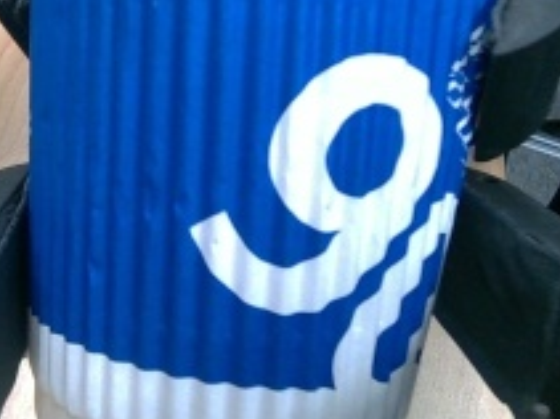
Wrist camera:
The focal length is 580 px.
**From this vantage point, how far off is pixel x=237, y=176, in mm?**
It's 61 millimetres away.

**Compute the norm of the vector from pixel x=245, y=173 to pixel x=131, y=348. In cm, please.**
They're about 2.5 centimetres apart.

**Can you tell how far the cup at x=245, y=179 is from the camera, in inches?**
2.4 inches or so.

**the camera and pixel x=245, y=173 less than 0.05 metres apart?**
no

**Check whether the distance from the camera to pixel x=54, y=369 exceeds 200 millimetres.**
no

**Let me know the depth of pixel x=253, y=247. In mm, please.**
About 63 millimetres from the camera.

